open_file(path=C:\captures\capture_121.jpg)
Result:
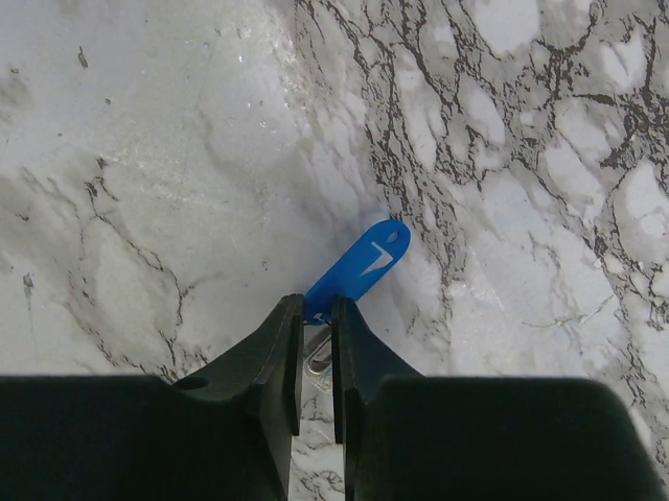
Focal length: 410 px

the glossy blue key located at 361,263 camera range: 5.8 inches
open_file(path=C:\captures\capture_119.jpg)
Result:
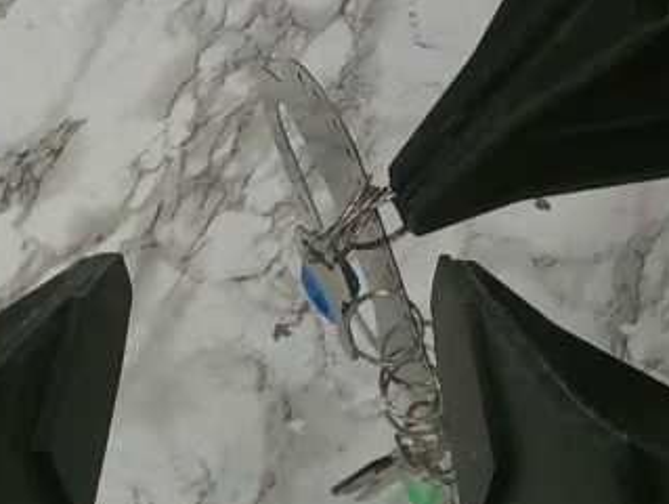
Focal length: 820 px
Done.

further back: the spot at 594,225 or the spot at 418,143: the spot at 594,225
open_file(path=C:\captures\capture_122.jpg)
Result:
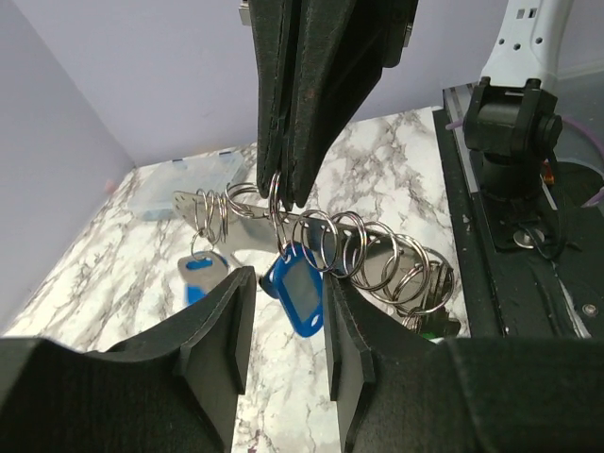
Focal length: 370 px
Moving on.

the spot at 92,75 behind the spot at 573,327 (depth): 17.2 inches
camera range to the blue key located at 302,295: 6.0 inches
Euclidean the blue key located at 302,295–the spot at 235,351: 1.8 inches
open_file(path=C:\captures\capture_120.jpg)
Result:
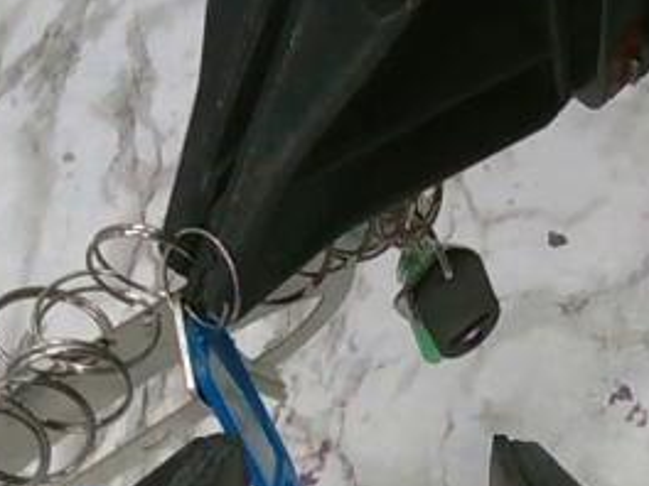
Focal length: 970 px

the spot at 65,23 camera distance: 23.9 inches
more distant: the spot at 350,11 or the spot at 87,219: the spot at 87,219
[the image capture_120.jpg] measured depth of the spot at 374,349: 16.7 inches
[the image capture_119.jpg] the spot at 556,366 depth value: 3.7 inches
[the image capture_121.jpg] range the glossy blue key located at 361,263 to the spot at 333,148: 1.6 inches
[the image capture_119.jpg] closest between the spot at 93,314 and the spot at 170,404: the spot at 93,314
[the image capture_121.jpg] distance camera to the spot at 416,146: 5.6 inches
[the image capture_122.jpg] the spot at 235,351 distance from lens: 4.3 inches
